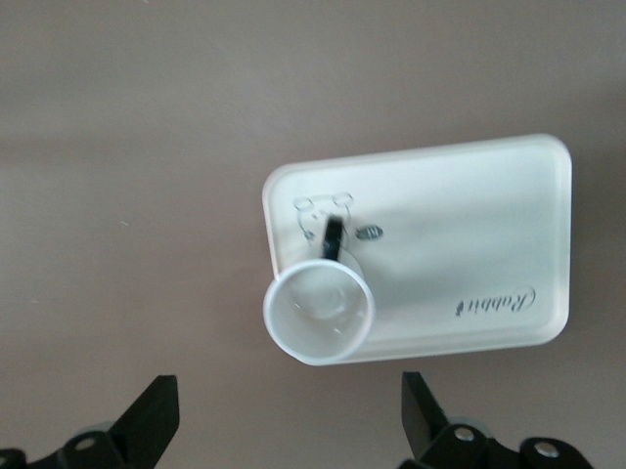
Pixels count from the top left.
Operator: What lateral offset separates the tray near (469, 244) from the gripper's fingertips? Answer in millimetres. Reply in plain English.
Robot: Maybe 171 millimeters right.
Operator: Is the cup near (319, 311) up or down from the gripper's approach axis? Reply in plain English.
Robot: Move down.
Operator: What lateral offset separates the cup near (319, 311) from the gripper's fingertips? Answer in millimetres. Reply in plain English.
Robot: Maybe 14 millimeters right.
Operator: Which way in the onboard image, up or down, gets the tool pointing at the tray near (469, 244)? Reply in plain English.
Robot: Up, as the camera sees it.
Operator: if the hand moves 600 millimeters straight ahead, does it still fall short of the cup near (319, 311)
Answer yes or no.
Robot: no
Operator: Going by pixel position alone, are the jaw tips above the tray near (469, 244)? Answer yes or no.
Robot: No.
